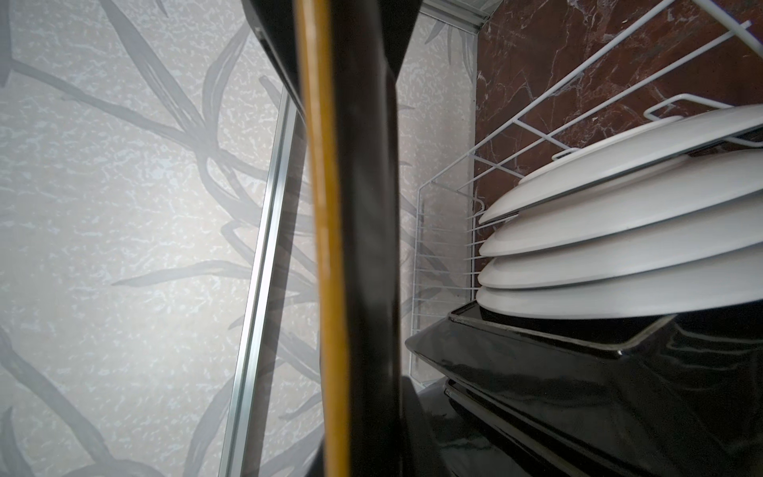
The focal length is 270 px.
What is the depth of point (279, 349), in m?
0.455
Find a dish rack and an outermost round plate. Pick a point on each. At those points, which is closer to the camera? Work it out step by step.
Dish rack: at (446, 285), depth ≈ 55.7 cm
Outermost round plate: at (684, 184), depth ≈ 13.2 cm
Depths: 13.2 < 55.7
Closer: outermost round plate
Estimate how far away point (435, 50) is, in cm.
63.7
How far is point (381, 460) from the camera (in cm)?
6.0
